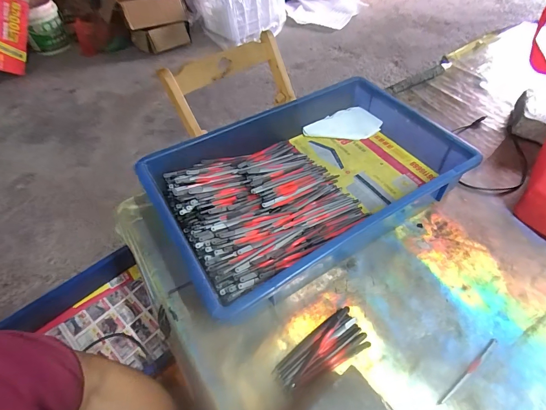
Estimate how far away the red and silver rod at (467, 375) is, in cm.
34.5
